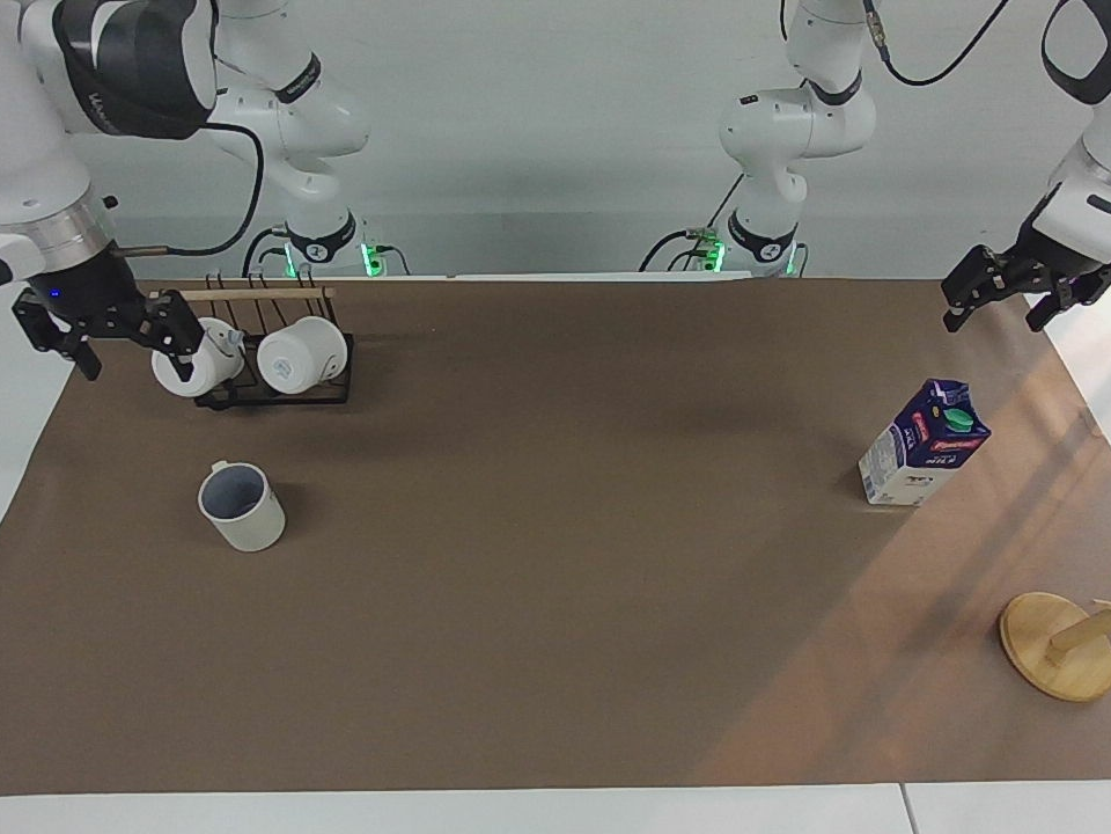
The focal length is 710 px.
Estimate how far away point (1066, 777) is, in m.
0.803
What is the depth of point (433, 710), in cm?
82.8
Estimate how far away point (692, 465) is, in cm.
103.5
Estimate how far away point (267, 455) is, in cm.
102.7
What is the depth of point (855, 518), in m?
0.983
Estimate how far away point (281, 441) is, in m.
1.044
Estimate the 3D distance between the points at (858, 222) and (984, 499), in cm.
118.3
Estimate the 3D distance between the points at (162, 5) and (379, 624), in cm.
67.2
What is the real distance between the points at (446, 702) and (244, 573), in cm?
31.6
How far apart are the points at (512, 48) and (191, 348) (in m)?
1.165
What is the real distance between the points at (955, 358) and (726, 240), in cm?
45.1
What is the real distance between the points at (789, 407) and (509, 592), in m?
0.516
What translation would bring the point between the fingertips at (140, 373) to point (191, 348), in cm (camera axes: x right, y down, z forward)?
7.3, -2.1, -4.5
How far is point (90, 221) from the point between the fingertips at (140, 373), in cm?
19.8
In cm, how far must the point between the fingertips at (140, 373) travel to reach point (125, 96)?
28.6
